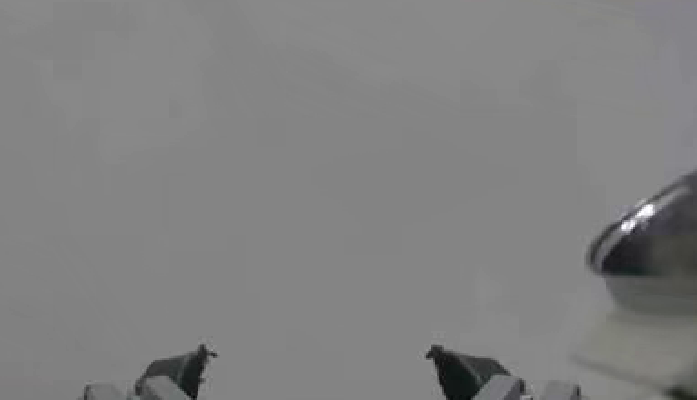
the point at (31,84) range from camera: 55.2cm
deeper object, the point at (694,295) vs the point at (0,2): the point at (0,2)
range to the point at (270,351): 57.7cm
camera range to the point at (113,362): 56.9cm
the point at (277,8) distance from viewpoint: 56.2cm
the point at (115,77) depth: 55.7cm
Distance (the point at (115,77), the point at (694,295)): 49.4cm
